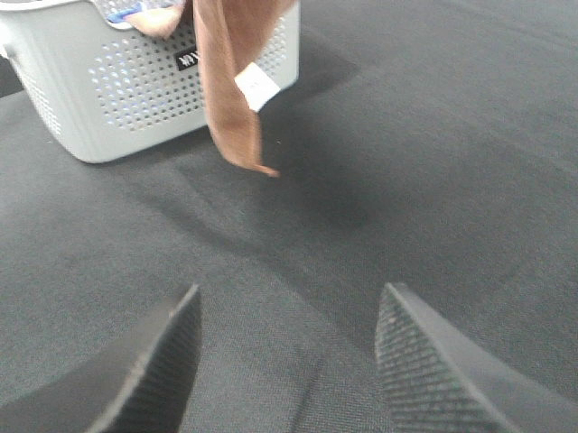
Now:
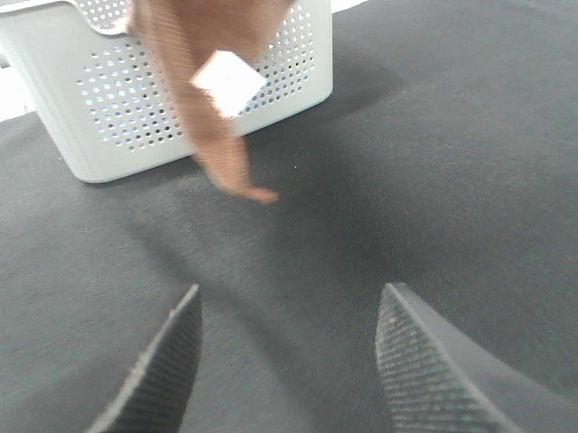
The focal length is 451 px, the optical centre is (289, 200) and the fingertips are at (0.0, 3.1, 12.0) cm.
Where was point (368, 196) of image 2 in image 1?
[344, 164]
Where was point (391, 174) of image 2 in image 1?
[359, 146]
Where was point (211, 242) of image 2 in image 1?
[221, 206]
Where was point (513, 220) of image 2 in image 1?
[455, 176]
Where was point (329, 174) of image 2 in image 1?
[308, 148]
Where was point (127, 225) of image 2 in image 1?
[139, 197]
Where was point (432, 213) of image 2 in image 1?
[394, 173]
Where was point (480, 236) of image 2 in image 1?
[432, 188]
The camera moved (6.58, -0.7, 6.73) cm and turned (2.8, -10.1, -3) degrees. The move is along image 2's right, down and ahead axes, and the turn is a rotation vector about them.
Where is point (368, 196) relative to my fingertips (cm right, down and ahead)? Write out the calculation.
Same point in image 1: (344, 164)
Lens distortion: small
Corrected for the turn = (344, 164) rotated by (-2.8, 10.1, 3) degrees = (428, 190)
Parallax in x = 428 - 368 = 60 px
Pixels from centre = 428 - 289 = 139 px
Depth = (focal length * move right - pixels from centre * move ahead) / parallax = (451 * 6.58 - 139 * 6.73) / 60 = (2967.58 - 935.47) / 60 = 2032.11 / 60 = 33.9 cm
Right of the camera = (x - centre x) * depth / focal length = (368 - 289) * 33.9 / 451 = 5.9 cm
Down from the camera = (y - centre y) * depth / focal length = (196 - 200) * 33.9 / 451 = -0.3 cm
Offset = (right, down, depth) - fingertips = (5.9, -0.3, 33.9) - (0.0, 3.1, 12.0) = (5.9, -3.4, 21.9) cm
Between the fingers? no
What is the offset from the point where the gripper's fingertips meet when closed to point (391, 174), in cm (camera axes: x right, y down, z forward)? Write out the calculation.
Same point in image 1: (359, 146)
Lens distortion: small
Corrected for the turn = (359, 146) rotated by (-2.8, 10.1, 3) degrees = (445, 172)
Parallax in x = 445 - 391 = 54 px
Pixels from centre = 445 - 289 = 156 px
Depth = (focal length * move right - pixels from centre * move ahead) / parallax = (451 * 6.58 - 156 * 6.73) / 54 = (2967.58 - 1049.88) / 54 = 1917.7 / 54 = 35.5 cm
Right of the camera = (x - centre x) * depth / focal length = (391 - 289) * 35.5 / 451 = 8.0 cm
Down from the camera = (y - centre y) * depth / focal length = (174 - 200) * 35.5 / 451 = -2.0 cm
Offset = (right, down, depth) - fingertips = (8.0, -2.0, 35.5) - (0.0, 3.1, 12.0) = (8.0, -5.1, 23.5) cm
Between the fingers? no
